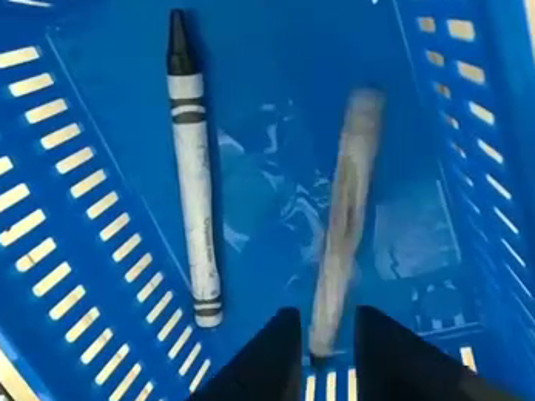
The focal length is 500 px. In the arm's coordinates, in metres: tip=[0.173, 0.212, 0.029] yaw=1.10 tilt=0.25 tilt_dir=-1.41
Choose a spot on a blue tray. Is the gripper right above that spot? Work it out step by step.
Blue tray: at (13, 144)
Going straight down, the gripper lands at: (348, 248)
Offset right in the picture ~ -0.077 m
Offset up in the picture ~ 0.033 m
Picture right, in the arm's axes = (cos(yaw), sin(yaw)) = (cos(1.10), sin(1.10)) = (0.454, 0.891)
Picture up, in the arm's axes = (-sin(yaw), cos(yaw)) = (-0.891, 0.454)
Move = offset right * picture right + offset up * picture up = -0.077 * (0.454, 0.891) + 0.033 * (-0.891, 0.454) = (-0.064, -0.054) m
Goal = tip + move = (0.173, 0.212) + (-0.064, -0.054) = (0.109, 0.158) m
Length of the move = sqrt((-0.064)**2 + (-0.054)**2) = 0.084 m
Lined up (within 0.02 m)? 0.084 >= 0.02, so no
